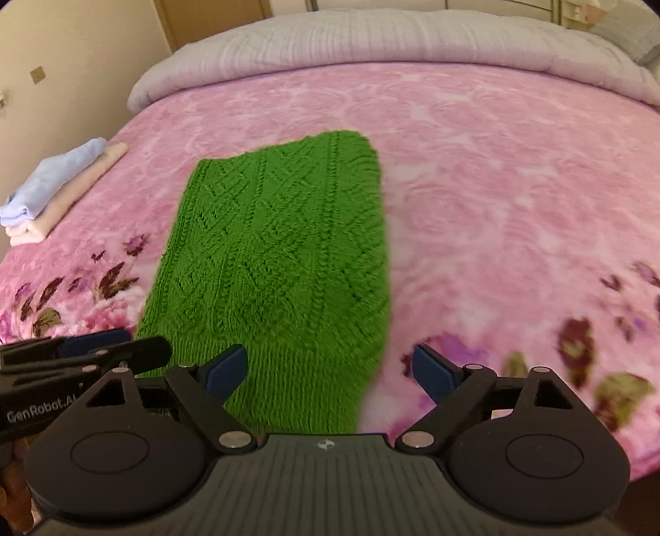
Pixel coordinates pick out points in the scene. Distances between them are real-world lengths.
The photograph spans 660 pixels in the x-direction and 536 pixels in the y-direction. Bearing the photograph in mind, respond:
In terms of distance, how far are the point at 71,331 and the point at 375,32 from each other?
0.93 meters

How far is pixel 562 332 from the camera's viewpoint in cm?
18.9

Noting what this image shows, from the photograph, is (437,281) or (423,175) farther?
(423,175)

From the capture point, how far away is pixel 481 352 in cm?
19.6

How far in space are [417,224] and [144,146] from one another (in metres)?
0.65

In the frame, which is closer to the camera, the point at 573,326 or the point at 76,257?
the point at 573,326

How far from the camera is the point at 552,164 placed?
0.33m

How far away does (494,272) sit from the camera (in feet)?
0.77

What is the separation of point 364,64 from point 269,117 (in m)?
0.36

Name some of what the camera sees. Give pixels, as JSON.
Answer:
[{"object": "wooden door", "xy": [215, 12]}]

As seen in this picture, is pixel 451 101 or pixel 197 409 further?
pixel 451 101

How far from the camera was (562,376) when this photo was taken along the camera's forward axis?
169 mm

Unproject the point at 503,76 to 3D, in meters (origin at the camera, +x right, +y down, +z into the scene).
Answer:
(0.434, -0.514, 0.554)

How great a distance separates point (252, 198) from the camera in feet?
0.85

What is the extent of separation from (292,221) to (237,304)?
0.08 m

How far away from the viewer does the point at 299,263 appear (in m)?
0.20

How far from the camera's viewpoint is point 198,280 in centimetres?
21.5

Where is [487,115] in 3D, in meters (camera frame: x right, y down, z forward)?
(0.277, -0.294, 0.434)
